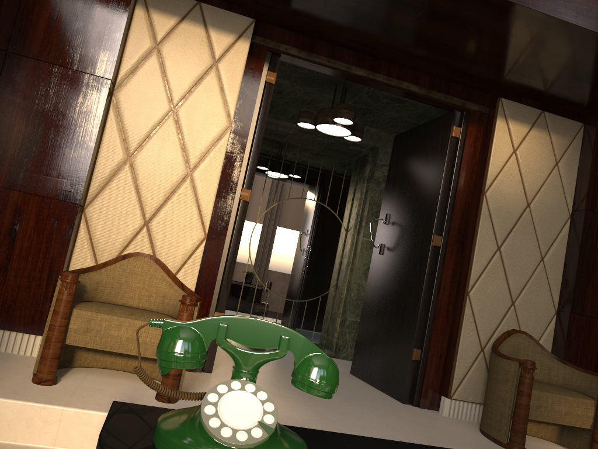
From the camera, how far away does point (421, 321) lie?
305cm

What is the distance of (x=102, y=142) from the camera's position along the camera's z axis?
2.51 m

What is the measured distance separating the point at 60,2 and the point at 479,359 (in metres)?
2.83

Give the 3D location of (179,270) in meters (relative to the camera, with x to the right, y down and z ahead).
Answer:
(-0.59, 0.23, 2.57)

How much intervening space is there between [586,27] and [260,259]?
3045 mm

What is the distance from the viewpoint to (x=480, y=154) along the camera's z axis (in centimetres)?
314

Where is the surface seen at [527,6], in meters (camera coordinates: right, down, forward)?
(0.99, -0.95, 2.25)

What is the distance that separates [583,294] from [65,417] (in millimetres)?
2749

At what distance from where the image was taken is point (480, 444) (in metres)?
2.40

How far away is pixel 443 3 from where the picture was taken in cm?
236

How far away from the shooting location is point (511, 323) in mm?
2985

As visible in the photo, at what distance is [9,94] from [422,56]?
2.10 metres

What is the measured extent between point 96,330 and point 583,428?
95.3 inches

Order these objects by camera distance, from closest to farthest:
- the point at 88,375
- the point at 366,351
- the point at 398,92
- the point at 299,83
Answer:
the point at 88,375 < the point at 398,92 < the point at 366,351 < the point at 299,83

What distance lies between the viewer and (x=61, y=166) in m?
2.37

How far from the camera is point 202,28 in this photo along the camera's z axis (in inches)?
105

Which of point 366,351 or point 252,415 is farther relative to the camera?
point 366,351

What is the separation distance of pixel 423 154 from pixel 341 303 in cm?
167

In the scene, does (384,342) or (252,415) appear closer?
(252,415)

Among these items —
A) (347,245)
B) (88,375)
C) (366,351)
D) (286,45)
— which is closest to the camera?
(88,375)

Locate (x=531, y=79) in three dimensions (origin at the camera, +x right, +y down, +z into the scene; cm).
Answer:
(130, -81, 289)

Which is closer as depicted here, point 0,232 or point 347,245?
point 0,232

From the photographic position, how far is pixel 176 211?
2574 millimetres
